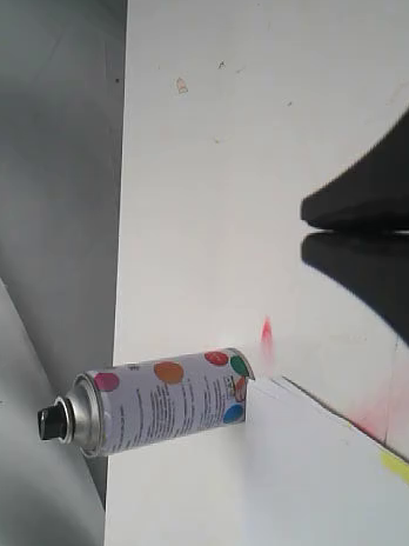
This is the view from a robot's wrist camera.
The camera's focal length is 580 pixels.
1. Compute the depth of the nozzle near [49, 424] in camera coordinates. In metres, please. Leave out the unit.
0.402
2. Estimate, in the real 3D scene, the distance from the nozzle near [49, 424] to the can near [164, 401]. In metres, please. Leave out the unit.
0.080
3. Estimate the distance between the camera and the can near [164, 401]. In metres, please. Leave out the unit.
0.429
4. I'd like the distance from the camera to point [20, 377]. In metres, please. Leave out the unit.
0.966
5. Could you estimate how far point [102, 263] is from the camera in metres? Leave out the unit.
1.014
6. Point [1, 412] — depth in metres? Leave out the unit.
0.958
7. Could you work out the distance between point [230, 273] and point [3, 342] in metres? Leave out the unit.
0.579
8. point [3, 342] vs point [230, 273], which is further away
point [3, 342]
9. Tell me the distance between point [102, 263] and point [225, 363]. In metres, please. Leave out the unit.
0.585
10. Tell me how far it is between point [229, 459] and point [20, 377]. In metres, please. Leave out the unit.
0.559
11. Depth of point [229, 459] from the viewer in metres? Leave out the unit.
0.509
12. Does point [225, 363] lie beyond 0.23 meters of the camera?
yep
